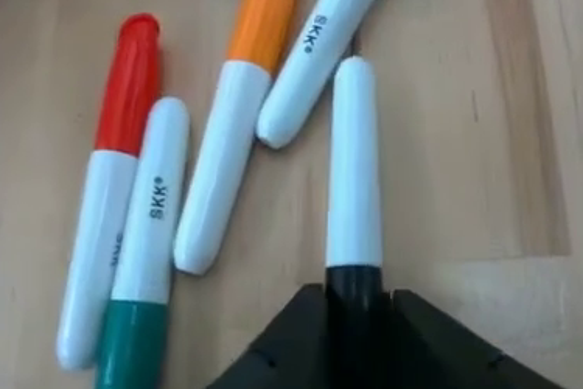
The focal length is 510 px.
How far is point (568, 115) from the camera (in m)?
0.111
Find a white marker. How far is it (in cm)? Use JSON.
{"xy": [352, 140], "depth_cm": 10.7}
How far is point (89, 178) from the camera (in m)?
0.117
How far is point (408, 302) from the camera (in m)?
0.097
